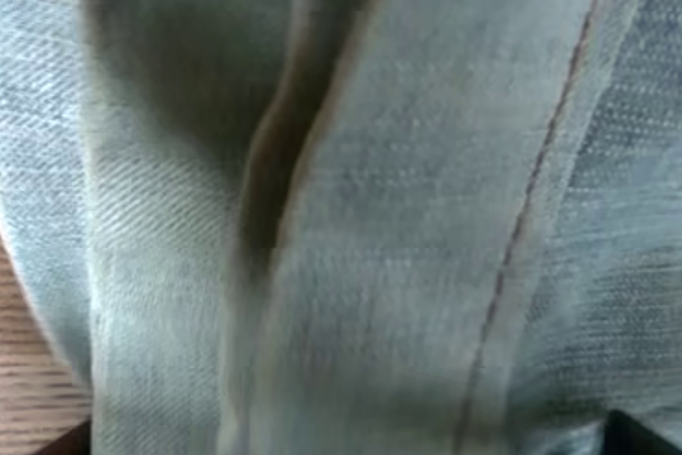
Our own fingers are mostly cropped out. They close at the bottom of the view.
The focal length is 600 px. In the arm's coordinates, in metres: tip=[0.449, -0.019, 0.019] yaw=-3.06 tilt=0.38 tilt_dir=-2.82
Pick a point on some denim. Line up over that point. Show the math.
Denim: at (472, 167)
Where the gripper would land: (355, 424)
Offset right in the image ≈ 0.020 m
Offset up in the image ≈ 0.040 m
Image right, in the arm's axes = (cos(yaw), sin(yaw)) = (cos(-3.06), sin(-3.06)) = (-0.997, -0.082)
Image up, in the arm's axes = (-sin(yaw), cos(yaw)) = (0.082, -0.997)
Move = offset right × image right + offset up × image up = 0.020 × (-0.997, -0.082) + 0.040 × (0.082, -0.997) = (-0.017, -0.042) m
Target = tip + move = (0.449, -0.019) + (-0.017, -0.042) = (0.432, -0.061) m
Length of the move = √((-0.017)² + (-0.042)²) = 0.045 m
Already lined up (within 0.02 m)? 0.045 ≥ 0.02, so no
